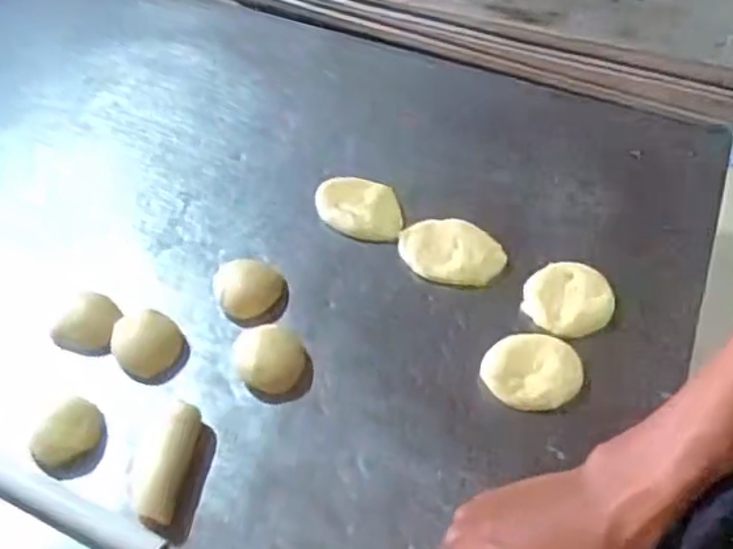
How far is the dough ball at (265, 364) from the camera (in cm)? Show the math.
Endpoints: (232, 358), (306, 358)
Physical size ≈ 5.9 cm
Apparent size = 306 - 232 = 74 px
Focal length ≈ 760 px
Distance from the camera = focal length · physical size / apparent size = 760 · 5.9 / 74 = 60.6 cm
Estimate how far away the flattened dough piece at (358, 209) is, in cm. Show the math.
Endpoints: (314, 200), (403, 218)
Physical size ≈ 8.4 cm
Apparent size = √((403 - 314)² + (218 - 200)²) = 91 px
Distance from the camera = focal length · physical size / apparent size = 760 · 8.4 / 91 = 70.2 cm
